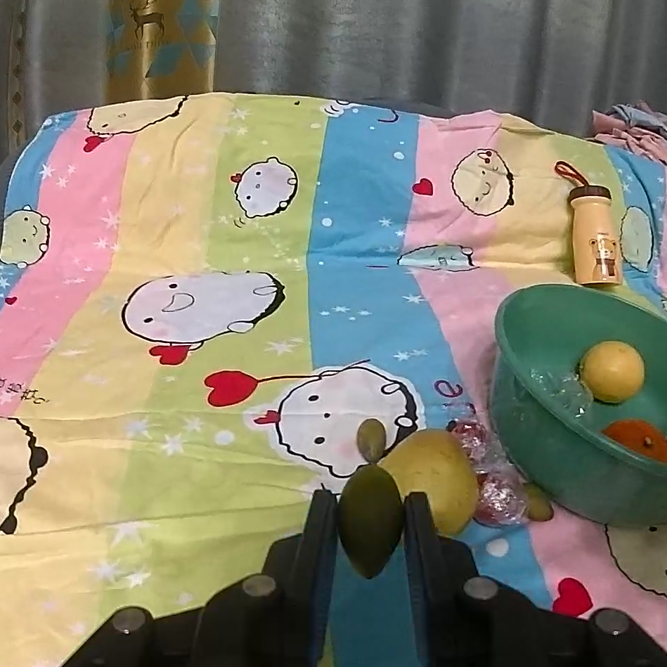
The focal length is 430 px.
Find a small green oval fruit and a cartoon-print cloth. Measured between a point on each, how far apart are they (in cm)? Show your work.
Small green oval fruit: pixel (372, 515), depth ≈ 11.0 cm
Cartoon-print cloth: pixel (219, 280), depth ≈ 43.1 cm
Gap in the image plane ≈ 22.8 cm
Depth gap = 43.1 − 11.0 = 32.1 cm
Total distance = √(gap in the image plane² + depth gap²) = √(22.8² + 32.1²) = 39.4 cm
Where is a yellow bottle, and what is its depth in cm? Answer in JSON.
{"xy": [598, 265], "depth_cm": 49.3}
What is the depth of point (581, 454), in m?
0.206
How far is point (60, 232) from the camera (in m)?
0.409
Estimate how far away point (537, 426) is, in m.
0.228
